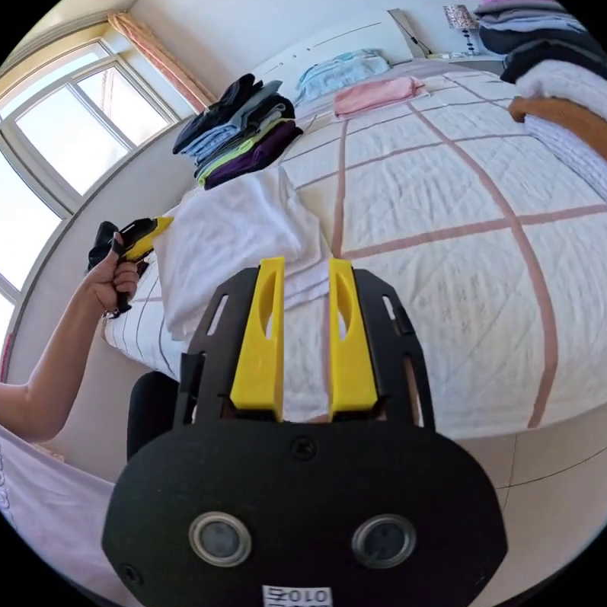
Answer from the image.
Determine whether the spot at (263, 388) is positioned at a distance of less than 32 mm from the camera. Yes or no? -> no
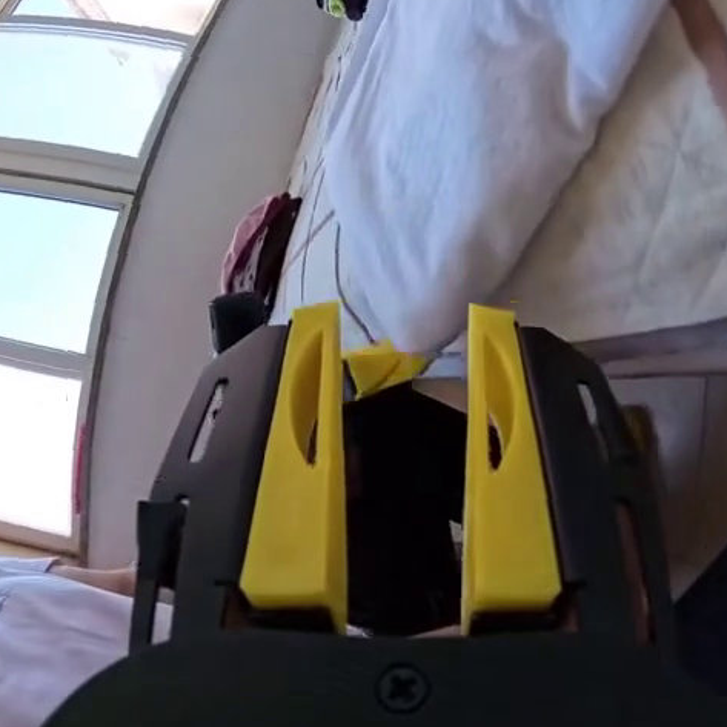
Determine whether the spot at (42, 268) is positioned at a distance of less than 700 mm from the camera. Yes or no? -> no
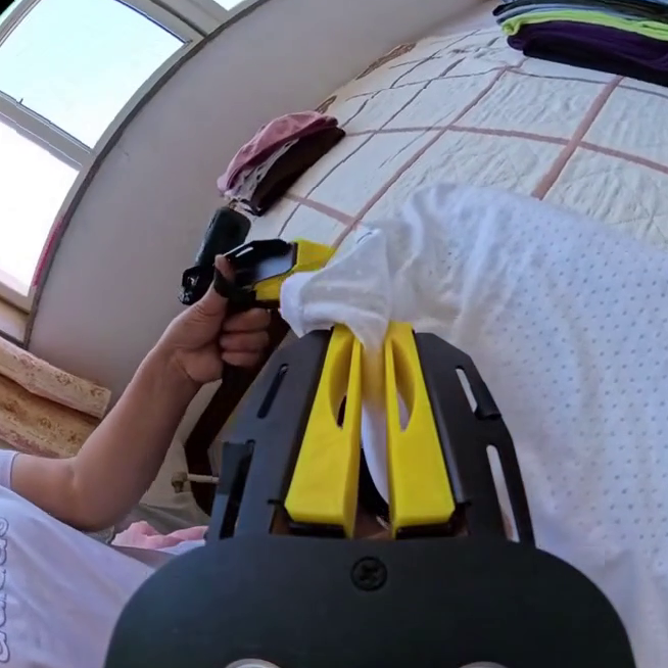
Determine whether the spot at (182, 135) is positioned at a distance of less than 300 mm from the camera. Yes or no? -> no
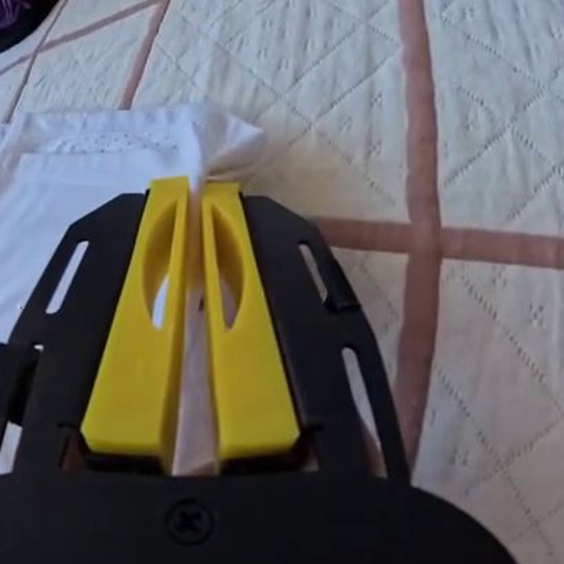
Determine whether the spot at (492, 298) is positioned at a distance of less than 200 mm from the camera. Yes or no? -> yes
